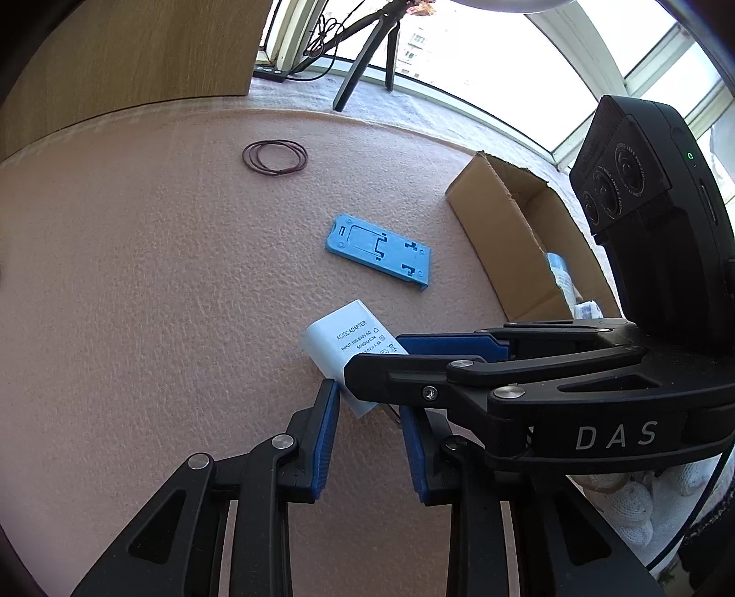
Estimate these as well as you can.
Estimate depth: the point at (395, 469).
About 141 mm.
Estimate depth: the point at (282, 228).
About 177 mm.
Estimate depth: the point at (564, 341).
About 107 mm.
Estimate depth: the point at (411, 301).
About 194 mm.
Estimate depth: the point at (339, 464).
About 132 mm.
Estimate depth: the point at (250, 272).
About 156 mm.
